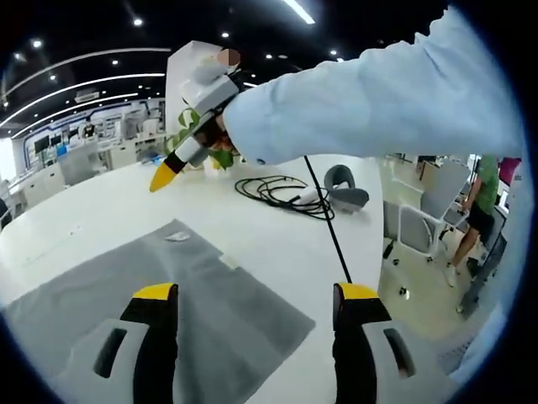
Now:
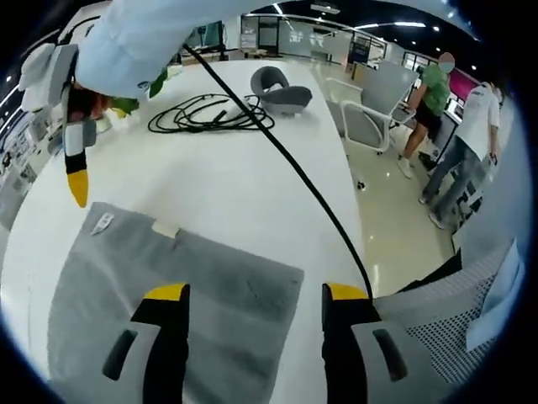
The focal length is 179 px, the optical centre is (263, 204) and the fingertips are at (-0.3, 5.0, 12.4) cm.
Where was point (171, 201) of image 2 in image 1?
[239, 247]
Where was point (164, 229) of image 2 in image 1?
[228, 261]
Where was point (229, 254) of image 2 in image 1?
[268, 294]
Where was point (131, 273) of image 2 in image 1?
[187, 278]
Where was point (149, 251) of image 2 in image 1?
[209, 270]
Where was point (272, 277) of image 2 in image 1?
[291, 318]
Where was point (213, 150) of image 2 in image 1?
[283, 224]
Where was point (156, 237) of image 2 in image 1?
[219, 264]
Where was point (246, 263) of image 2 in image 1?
[277, 304]
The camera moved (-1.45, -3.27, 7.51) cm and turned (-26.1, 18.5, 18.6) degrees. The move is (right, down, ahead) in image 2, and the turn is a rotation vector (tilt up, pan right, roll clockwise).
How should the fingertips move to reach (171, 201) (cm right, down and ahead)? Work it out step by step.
Same point in image 1: (239, 247)
Lens distortion: too large to triangulate
Depth ~ 21.8 cm
Right of the camera ~ -12.5 cm
Down from the camera ~ -0.4 cm
From the fingertips = (right, down, depth) - fingertips = (-12.5, -0.4, 21.8) - (-0.3, 5.0, 12.4) = (-12.2, -5.4, 9.4) cm
Between the fingers? no
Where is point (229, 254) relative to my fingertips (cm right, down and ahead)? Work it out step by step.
Same point in image 1: (268, 294)
Lens distortion: too large to triangulate
Depth ~ 17.9 cm
Right of the camera ~ -3.5 cm
Down from the camera ~ 5.2 cm
From the fingertips = (right, down, depth) - fingertips = (-3.5, 5.2, 17.9) - (-0.3, 5.0, 12.4) = (-3.2, 0.2, 5.5) cm
Between the fingers? no
